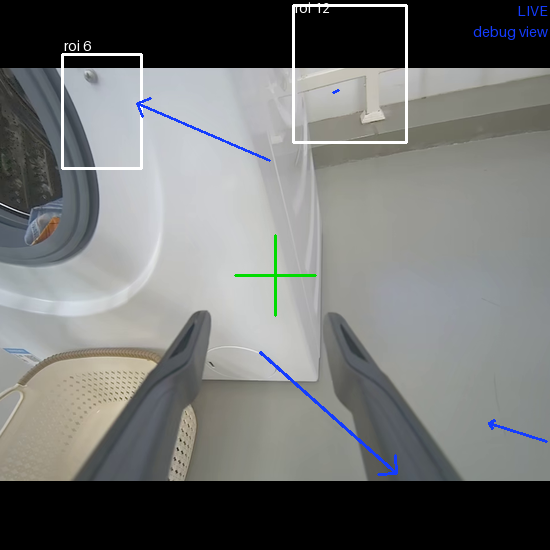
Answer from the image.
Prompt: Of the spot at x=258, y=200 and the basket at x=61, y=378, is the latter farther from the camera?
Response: Yes.

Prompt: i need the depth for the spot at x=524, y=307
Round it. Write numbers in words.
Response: Forty-five centimetres.

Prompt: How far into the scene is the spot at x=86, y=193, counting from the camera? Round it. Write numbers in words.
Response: Twenty-four centimetres.

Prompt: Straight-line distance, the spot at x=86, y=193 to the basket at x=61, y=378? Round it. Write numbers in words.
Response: Thirty-eight centimetres.

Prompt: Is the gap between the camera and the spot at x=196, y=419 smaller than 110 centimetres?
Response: Yes.

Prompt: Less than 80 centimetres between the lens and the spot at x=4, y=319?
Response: Yes.

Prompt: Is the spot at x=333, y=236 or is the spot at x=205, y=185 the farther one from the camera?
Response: The spot at x=333, y=236.

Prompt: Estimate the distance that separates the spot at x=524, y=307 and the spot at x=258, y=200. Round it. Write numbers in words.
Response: Forty-eight centimetres.

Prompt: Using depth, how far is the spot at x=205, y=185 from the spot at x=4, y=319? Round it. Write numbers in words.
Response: Forty-three centimetres.

